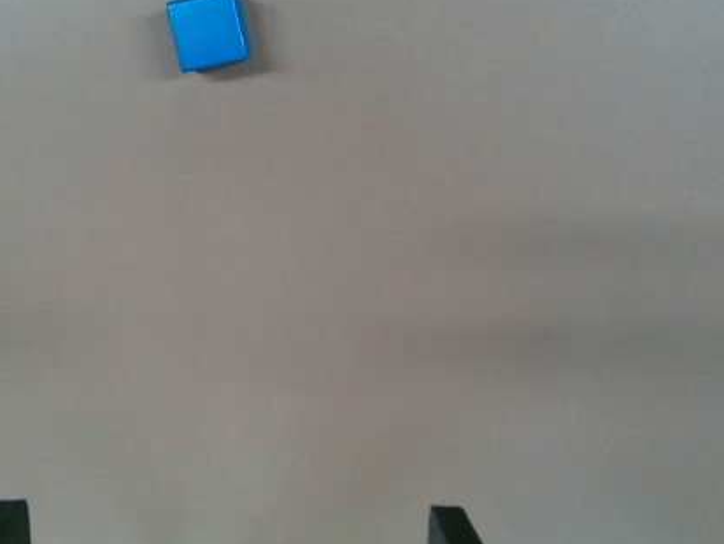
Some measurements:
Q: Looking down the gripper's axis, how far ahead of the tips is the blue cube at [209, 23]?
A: 33.9 cm in the pointing direction.
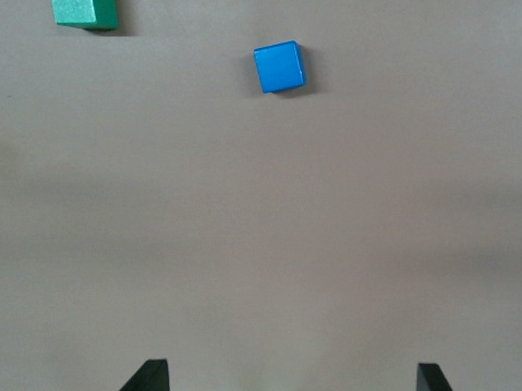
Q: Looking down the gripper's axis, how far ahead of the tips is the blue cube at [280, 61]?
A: 33.8 cm in the pointing direction.
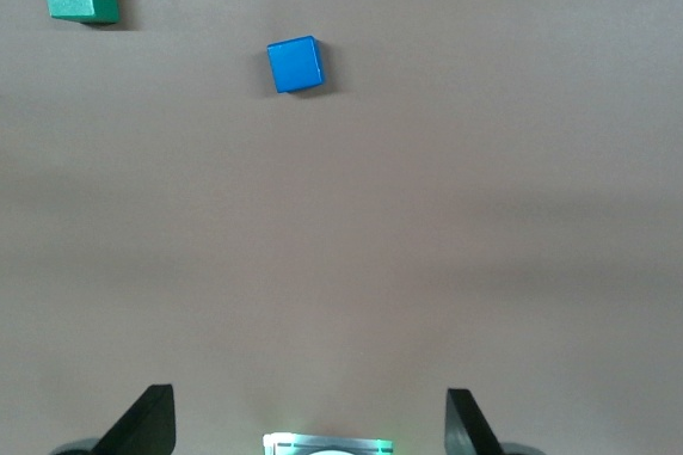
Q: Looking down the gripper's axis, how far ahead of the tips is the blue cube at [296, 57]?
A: 33.9 cm in the pointing direction.
